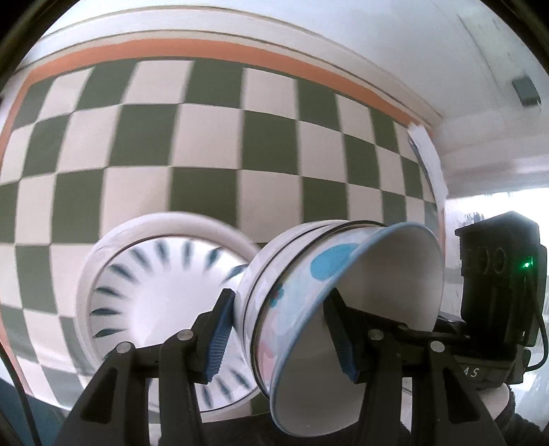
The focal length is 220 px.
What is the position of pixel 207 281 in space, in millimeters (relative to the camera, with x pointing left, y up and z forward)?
(61, -52, 184)

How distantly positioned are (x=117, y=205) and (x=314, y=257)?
205 mm

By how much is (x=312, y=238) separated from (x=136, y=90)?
26.9 centimetres

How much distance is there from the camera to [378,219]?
313mm

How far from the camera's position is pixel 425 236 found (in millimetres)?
83

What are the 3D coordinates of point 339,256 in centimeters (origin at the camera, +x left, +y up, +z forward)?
(-2.1, -1.1, 6.8)

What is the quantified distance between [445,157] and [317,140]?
0.445m

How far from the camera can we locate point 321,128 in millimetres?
282

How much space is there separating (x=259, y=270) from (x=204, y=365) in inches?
1.96

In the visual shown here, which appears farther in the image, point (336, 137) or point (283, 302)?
point (336, 137)

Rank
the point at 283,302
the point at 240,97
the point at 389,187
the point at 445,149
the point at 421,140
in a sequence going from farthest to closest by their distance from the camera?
the point at 445,149
the point at 421,140
the point at 389,187
the point at 240,97
the point at 283,302

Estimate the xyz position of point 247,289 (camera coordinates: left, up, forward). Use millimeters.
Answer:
(13, -31, 97)

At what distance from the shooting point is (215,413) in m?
0.155

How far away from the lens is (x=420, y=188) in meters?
0.376

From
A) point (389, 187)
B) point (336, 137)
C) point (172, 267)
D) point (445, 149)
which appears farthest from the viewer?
point (445, 149)

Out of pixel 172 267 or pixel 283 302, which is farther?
pixel 172 267

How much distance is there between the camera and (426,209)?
381mm

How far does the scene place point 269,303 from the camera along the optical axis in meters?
0.076

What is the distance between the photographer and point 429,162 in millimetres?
379

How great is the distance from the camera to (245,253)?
0.175 meters

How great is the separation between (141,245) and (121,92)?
19.9 cm

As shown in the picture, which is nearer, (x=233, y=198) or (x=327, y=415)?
(x=327, y=415)

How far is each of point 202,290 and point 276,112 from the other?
0.751ft
